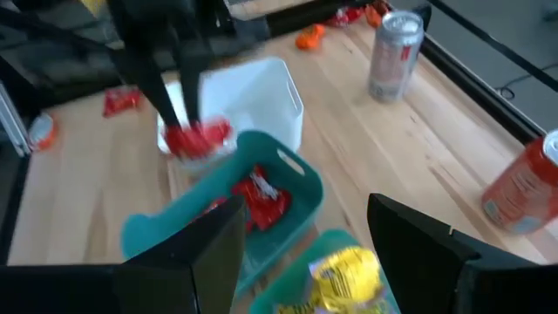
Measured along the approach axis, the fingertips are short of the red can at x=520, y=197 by 16.1 cm.
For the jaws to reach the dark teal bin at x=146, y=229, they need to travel 17.0 cm left, 13.6 cm down and 17.8 cm forward.
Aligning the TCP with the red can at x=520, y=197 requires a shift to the right.
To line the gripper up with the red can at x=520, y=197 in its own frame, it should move 23.3 cm right and 8.5 cm down.
